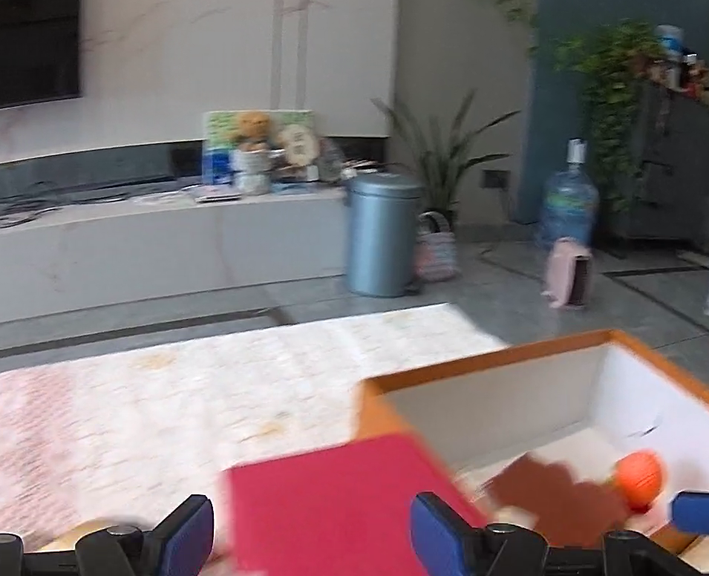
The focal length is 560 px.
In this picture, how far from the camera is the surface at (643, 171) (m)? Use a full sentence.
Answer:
The camera sees the surface at (643, 171) at a depth of 2.56 m.
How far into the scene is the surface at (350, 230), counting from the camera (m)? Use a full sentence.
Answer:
The estimated depth of the surface at (350, 230) from the camera is 1.93 m.
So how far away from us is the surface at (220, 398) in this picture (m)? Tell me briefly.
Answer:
The surface at (220, 398) is at a depth of 0.56 m.
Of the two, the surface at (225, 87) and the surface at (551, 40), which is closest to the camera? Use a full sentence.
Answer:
Between the surface at (225, 87) and the surface at (551, 40), the one closer to the camera is the surface at (225, 87).
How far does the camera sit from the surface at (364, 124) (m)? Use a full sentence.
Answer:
The distance from the camera to the surface at (364, 124) is 2.18 m.
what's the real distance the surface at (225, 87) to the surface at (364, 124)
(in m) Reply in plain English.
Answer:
Straight-line distance, the surface at (225, 87) to the surface at (364, 124): 0.58 m.
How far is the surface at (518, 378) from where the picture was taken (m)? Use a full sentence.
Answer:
From the look of it, the surface at (518, 378) is 0.47 m from the camera.
